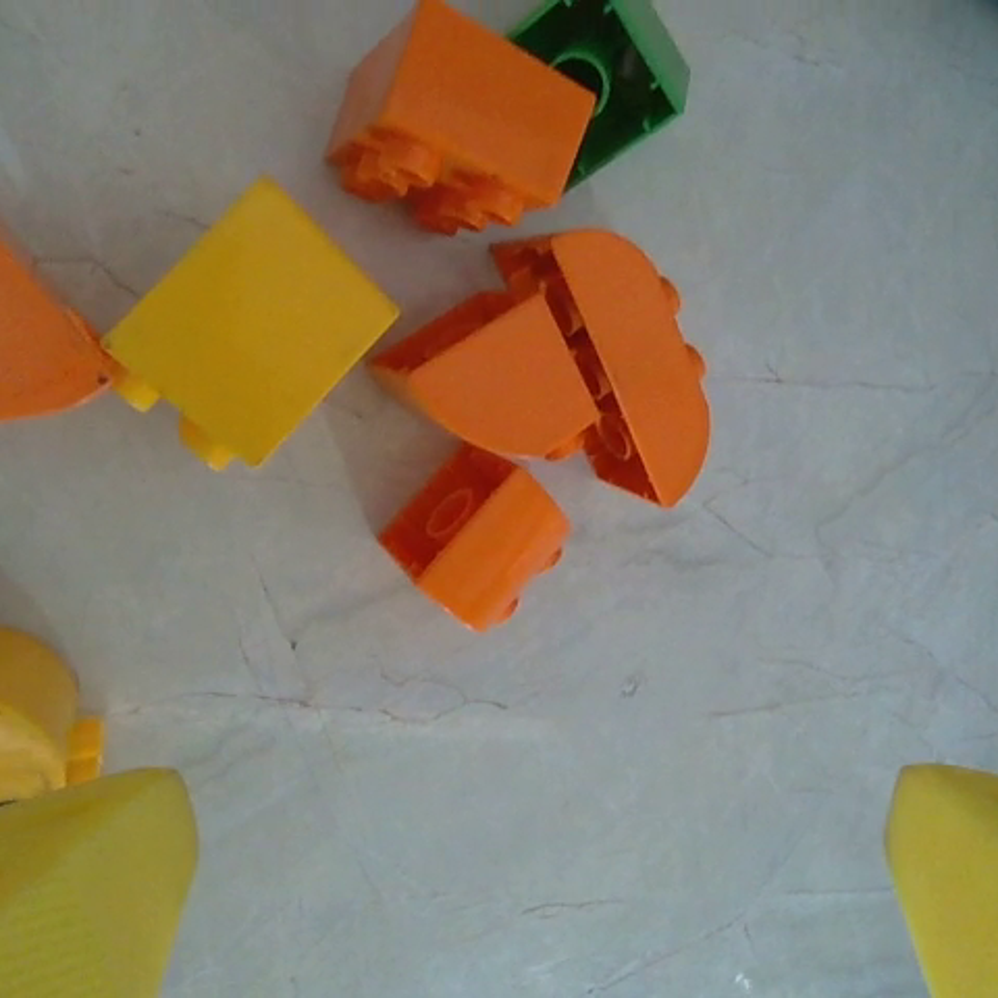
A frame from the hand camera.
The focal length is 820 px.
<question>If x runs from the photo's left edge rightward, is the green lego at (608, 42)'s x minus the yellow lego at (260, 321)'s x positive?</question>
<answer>yes</answer>
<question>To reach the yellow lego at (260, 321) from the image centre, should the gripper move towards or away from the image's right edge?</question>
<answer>away from</answer>
